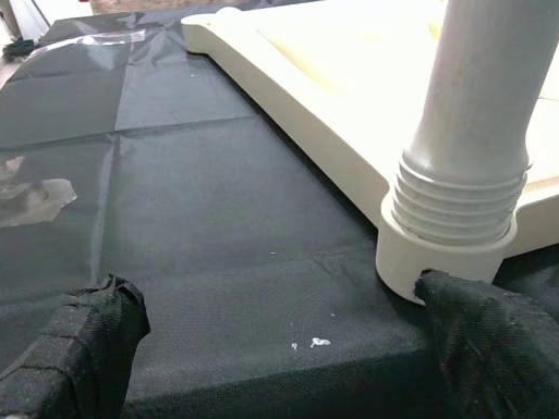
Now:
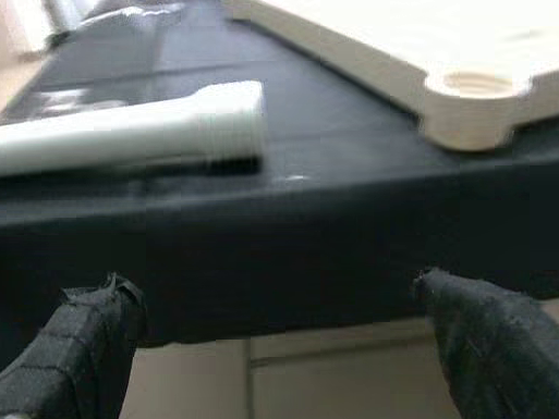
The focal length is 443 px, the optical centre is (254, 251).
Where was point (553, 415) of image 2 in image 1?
on the gripper
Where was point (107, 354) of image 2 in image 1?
on the gripper
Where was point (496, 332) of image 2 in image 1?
on the gripper
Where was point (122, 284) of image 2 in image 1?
on the gripper
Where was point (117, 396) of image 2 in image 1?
on the gripper
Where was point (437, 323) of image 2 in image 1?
on the gripper
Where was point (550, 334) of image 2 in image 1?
on the gripper
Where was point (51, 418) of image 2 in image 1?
on the gripper
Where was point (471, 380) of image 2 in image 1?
on the gripper
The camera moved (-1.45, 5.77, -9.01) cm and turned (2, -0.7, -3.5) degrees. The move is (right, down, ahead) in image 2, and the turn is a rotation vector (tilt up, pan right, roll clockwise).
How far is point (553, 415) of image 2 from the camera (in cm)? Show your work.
Match in image 1: it moves with the camera, so can't triangulate
Depth ≈ 6.1 cm
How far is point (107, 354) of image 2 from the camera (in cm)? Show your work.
Match in image 1: it moves with the camera, so can't triangulate
Depth ≈ 8.0 cm
